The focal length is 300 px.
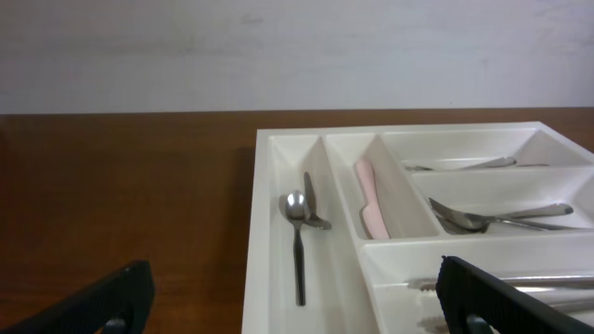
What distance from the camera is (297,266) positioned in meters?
0.295

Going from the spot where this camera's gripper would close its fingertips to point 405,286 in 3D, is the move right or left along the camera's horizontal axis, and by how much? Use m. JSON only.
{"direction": "right", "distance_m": 0.100}

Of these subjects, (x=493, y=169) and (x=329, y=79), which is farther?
(x=329, y=79)

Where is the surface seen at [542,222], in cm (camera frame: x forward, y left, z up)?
(34.4, -28.3, -6.3)

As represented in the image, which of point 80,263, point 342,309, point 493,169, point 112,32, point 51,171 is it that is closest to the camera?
point 342,309

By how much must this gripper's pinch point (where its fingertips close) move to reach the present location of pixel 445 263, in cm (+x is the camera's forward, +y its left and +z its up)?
(-0.2, -4.7, 0.4)

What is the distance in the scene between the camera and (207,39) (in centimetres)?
53.9

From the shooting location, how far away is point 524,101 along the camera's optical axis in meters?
0.634

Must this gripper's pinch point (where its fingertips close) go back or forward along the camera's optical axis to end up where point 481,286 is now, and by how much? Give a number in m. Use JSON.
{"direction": "back", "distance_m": 0.021}

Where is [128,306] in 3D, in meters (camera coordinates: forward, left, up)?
(0.082, 0.047, -0.038)

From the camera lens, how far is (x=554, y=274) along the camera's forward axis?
0.280 meters

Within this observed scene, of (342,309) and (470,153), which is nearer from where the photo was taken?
(342,309)

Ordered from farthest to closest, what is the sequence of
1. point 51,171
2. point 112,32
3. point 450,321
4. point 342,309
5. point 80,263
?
1. point 112,32
2. point 51,171
3. point 80,263
4. point 342,309
5. point 450,321

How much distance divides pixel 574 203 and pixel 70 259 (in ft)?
1.888

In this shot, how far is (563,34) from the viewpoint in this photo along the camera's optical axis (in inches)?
22.35

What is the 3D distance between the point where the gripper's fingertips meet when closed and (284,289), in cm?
19.6

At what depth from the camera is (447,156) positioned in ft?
1.480

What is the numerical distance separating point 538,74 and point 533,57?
0.138ft

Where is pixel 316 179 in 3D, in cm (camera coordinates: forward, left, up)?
(41.2, -2.5, -1.6)

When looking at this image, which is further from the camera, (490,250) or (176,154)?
(176,154)

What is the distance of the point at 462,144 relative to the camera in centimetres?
44.3

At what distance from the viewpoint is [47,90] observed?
571 millimetres

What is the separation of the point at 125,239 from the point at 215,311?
14.1 centimetres

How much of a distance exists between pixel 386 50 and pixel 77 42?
22.02 inches

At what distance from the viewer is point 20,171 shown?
1.413 ft

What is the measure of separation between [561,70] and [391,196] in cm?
53.6

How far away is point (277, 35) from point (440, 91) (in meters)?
0.346
